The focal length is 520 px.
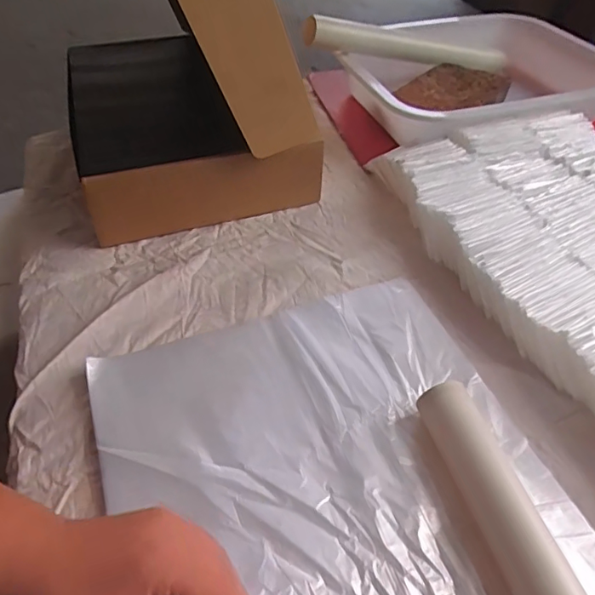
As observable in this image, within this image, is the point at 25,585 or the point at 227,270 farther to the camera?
the point at 227,270

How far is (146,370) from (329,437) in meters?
0.159

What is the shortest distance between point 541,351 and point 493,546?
169mm

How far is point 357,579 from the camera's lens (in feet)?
1.138

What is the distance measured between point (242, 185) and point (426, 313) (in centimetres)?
23.2

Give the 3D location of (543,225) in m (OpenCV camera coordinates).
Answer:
(0.243, -0.071, 0.514)

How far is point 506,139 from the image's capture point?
1.975 feet

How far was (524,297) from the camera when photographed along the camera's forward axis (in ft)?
1.509

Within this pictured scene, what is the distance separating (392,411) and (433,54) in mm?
654

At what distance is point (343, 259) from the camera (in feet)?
1.763

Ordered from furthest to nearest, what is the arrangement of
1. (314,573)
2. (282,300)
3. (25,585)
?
(282,300), (314,573), (25,585)

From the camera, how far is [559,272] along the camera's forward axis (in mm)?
476

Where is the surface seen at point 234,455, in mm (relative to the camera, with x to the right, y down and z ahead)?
(-47, 118, 397)

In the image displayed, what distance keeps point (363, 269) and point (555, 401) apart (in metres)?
0.210

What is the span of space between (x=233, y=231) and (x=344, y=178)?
17.2 cm

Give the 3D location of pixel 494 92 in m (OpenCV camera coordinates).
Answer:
(0.272, -0.285, 0.706)

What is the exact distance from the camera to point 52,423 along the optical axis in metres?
0.421

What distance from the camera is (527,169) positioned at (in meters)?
0.575

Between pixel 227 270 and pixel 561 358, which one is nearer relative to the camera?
pixel 561 358

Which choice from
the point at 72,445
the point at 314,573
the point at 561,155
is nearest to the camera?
the point at 314,573

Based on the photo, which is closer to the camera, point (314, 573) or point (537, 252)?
point (314, 573)

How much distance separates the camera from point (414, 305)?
1.629 ft

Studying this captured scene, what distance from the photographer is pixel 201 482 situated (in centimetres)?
38.1
